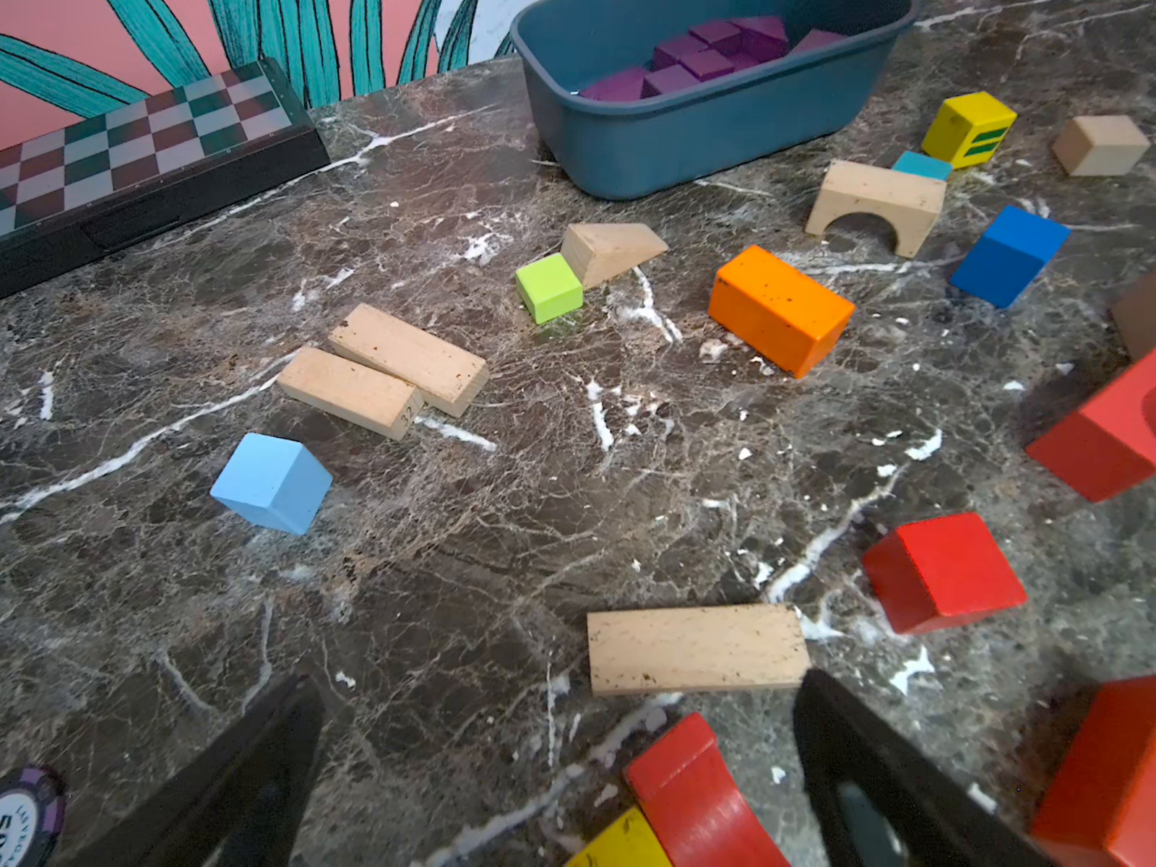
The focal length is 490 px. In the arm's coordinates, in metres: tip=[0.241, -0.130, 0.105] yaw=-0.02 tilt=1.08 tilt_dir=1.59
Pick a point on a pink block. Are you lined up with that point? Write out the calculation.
Pink block: pixel (708, 64)
Going straight down, the gripper lands at: (574, 736)
Offset right in the image ≈ 0.107 m
Offset up in the image ≈ 0.385 m
Image right, in the arm's axes = (cos(yaw), sin(yaw)) = (cos(-0.02), sin(-0.02)) = (1.000, -0.020)
Image up, in the arm's axes = (-sin(yaw), cos(yaw)) = (0.020, 1.000)
Move = offset right × image right + offset up × image up = 0.107 × (1.000, -0.020) + 0.385 × (0.020, 1.000) = (0.115, 0.383) m
Target = tip + move = (0.241, -0.130) + (0.115, 0.383) = (0.356, 0.253) m
Length of the move = √(0.115² + 0.383²) = 0.400 m
Lined up (within 0.02 m)? 0.400 ≥ 0.02, so no
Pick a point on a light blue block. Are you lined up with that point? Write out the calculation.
Light blue block: pixel (274, 480)
Going straight down, the gripper lands at: (574, 736)
Offset right in the image ≈ -0.122 m
Offset up in the image ≈ 0.085 m
Image right, in the arm's axes = (cos(yaw), sin(yaw)) = (cos(-0.02), sin(-0.02)) = (1.000, -0.020)
Image up, in the arm's axes = (-sin(yaw), cos(yaw)) = (0.020, 1.000)
Move = offset right × image right + offset up × image up = -0.122 × (1.000, -0.020) + 0.085 × (0.020, 1.000) = (-0.120, 0.087) m
Target = tip + move = (0.241, -0.130) + (-0.120, 0.087) = (0.121, -0.043) m
Length of the move = √((-0.120)² + 0.087²) = 0.148 m
Lined up (within 0.02 m)? 0.148 ≥ 0.02, so no
